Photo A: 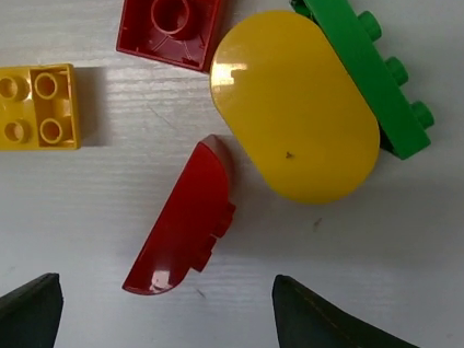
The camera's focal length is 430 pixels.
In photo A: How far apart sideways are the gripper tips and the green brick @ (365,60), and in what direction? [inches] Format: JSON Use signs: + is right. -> {"right_in": 2.3}
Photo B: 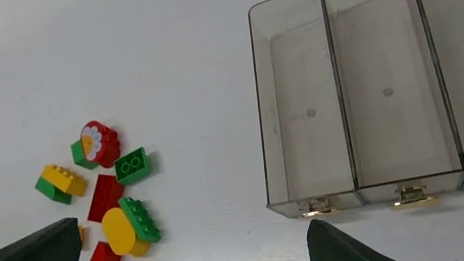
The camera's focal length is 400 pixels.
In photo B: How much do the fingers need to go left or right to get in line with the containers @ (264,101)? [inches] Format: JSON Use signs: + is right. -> {"right_in": 2.5}
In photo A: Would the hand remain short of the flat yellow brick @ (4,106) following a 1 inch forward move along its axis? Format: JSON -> {"estimate": true}
